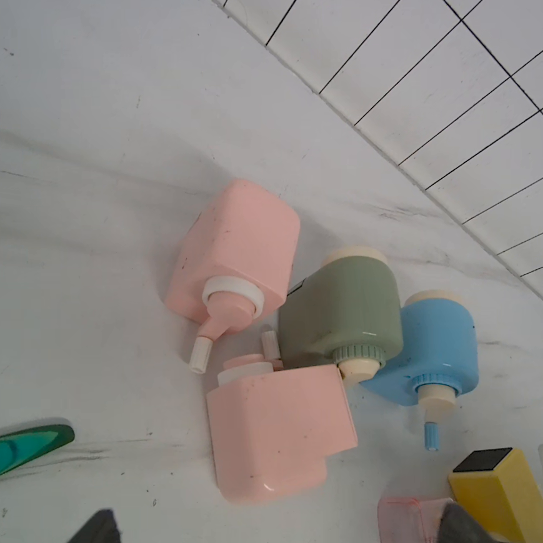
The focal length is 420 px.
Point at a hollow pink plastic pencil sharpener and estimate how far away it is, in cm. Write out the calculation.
Location: (277, 427)
Opposite edges: (212, 444), (353, 423)
Size in the image = sqrt((353 - 212)^2 + (444 - 423)^2) = 143 px
Real size ≈ 8.7 cm
Depth = focal length * real size / size in the image = 420 * 8.7 / 143 = 25.6 cm
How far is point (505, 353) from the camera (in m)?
0.504
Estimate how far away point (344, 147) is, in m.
0.453
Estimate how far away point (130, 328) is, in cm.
25.8
